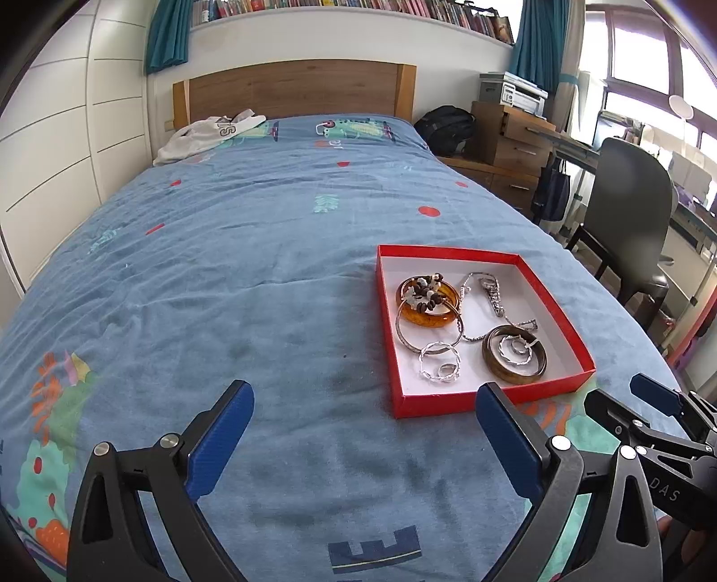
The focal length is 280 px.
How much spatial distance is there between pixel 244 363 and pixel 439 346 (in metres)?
0.186

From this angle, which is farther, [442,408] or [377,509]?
[442,408]

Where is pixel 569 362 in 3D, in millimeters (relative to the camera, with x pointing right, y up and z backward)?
(223, -62, -235)

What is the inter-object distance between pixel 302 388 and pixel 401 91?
1.817 meters

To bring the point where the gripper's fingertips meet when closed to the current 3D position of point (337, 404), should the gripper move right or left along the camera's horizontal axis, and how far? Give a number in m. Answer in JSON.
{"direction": "left", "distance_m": 0.021}

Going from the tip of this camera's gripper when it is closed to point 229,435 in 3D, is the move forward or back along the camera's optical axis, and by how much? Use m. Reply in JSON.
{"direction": "back", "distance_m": 0.046}

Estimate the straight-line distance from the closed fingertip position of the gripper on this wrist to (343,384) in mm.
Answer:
97

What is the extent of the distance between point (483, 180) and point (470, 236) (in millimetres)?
1368

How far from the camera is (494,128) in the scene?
1313mm

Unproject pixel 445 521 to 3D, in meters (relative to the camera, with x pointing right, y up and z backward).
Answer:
(0.056, -0.151, -0.143)

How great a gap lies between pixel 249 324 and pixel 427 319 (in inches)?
7.13

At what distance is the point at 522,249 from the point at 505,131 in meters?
1.370

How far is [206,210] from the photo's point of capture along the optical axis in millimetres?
472

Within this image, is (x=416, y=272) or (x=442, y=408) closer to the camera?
(x=442, y=408)

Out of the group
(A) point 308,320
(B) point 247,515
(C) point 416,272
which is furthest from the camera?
(C) point 416,272

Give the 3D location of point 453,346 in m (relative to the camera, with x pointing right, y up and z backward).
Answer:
(0.087, -0.040, -0.257)

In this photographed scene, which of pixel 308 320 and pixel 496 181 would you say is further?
pixel 496 181

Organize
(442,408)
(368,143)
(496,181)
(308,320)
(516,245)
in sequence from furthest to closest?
(496,181) → (368,143) → (516,245) → (308,320) → (442,408)

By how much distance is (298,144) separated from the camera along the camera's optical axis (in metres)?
0.988

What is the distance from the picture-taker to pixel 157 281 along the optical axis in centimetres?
30.0

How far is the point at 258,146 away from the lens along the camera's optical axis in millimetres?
984

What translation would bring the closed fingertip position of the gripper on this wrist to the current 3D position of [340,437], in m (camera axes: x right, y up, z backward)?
(-0.017, -0.063, -0.058)

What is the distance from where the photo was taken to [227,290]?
0.297 metres

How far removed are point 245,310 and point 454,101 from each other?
196.0cm

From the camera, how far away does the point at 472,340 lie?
0.269 m

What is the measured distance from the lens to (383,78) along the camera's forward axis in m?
1.277

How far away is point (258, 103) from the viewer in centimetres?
125.8
